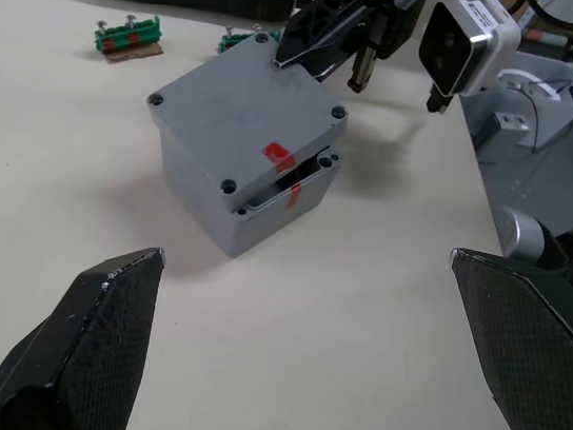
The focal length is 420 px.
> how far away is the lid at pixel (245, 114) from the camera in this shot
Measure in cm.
I'd estimate 20.8 cm.
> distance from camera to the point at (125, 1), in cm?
Close to 33.7 cm.
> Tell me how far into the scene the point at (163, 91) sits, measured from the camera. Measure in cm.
It's 20.9 cm away.
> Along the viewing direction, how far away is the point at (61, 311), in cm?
Somewhere near 6.6 cm.
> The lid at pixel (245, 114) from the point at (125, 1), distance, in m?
They're about 0.212 m apart.
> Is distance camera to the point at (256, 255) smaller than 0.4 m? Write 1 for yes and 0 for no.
1
